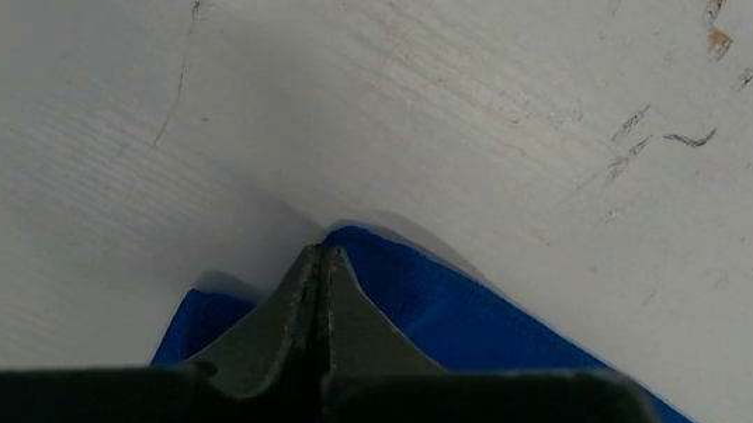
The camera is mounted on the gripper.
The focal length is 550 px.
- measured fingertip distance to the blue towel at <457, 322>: 4.7 cm.
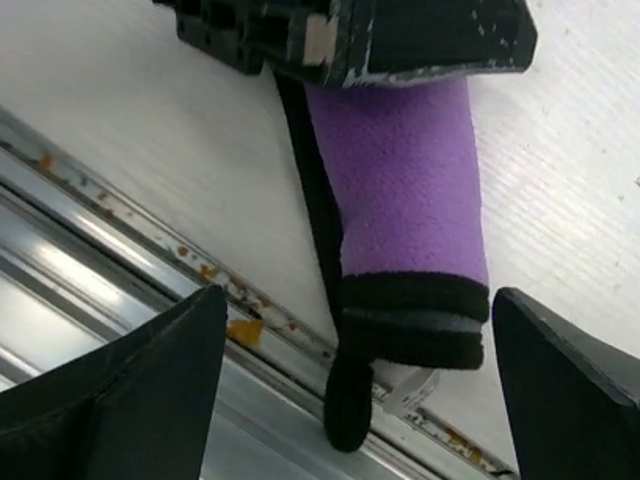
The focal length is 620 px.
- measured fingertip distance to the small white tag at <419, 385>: 8.6 cm.
